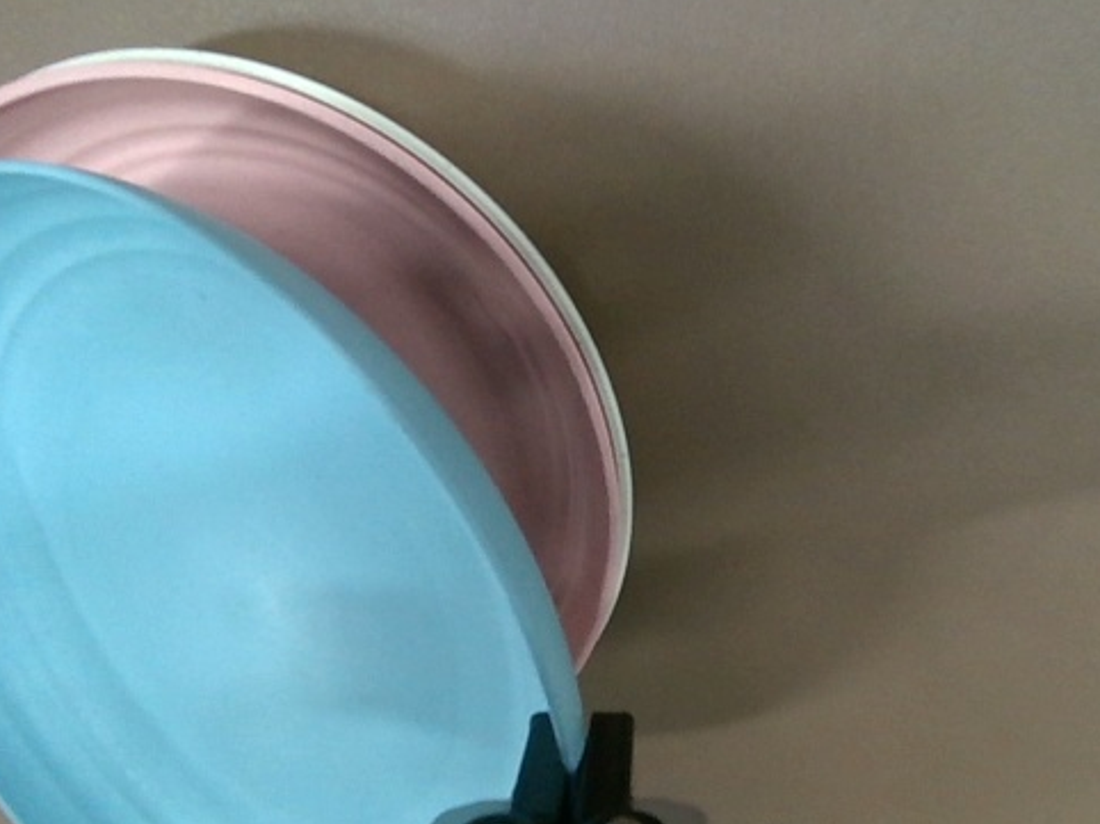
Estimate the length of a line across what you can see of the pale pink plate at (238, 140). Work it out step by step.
Real size: about 15.0 cm
Edges: (41, 71), (631, 498)
Size in the image = sqrt((631 - 41)^2 + (498 - 71)^2) = 728 px
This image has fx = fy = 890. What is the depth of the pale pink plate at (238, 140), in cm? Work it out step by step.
Depth = focal length * real size / size in the image = 890 * 15.0 / 728 = 18.3 cm
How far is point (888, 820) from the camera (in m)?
0.275
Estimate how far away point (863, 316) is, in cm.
20.5
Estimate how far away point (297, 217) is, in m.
0.197
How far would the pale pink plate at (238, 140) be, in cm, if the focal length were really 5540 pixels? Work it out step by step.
Depth = focal length * real size / size in the image = 5540 * 15.0 / 728 = 114.1 cm
